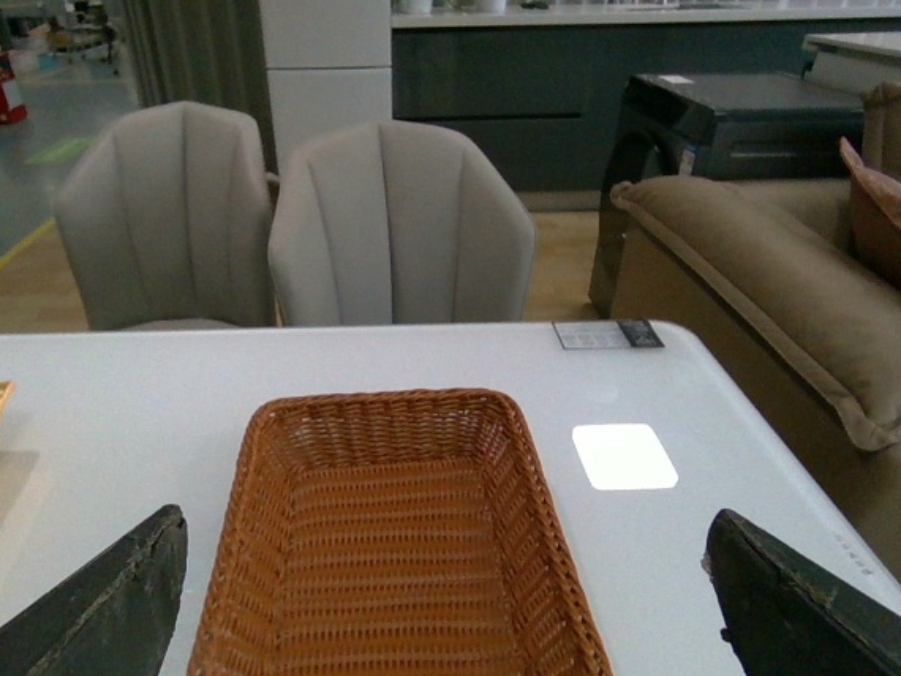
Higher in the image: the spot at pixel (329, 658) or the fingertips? In the image, the fingertips appear higher than the spot at pixel (329, 658).
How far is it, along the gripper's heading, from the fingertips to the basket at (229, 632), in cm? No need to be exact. Around 19 cm forward.
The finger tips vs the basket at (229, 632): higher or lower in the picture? In the picture, the finger tips appear higher than the basket at (229, 632).
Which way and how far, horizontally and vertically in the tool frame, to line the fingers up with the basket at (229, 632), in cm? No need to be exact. The sideways and vertical offset from the gripper's axis to the basket at (229, 632) is 11 cm to the left and 26 cm down.
